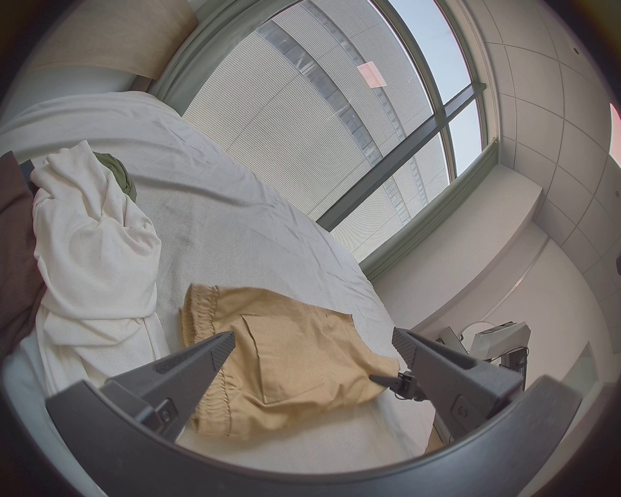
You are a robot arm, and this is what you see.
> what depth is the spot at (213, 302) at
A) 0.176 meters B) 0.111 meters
A) 0.176 meters
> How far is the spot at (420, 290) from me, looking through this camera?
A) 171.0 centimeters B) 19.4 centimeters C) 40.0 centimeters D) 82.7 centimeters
A) 171.0 centimeters
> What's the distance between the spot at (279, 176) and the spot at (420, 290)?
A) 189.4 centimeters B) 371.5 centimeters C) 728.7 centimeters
A) 189.4 centimeters
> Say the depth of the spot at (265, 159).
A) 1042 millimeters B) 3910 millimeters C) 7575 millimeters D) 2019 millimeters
A) 1042 millimeters
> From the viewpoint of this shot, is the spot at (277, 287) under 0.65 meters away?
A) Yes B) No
A) Yes
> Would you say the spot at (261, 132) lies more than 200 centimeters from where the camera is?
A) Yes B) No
B) No
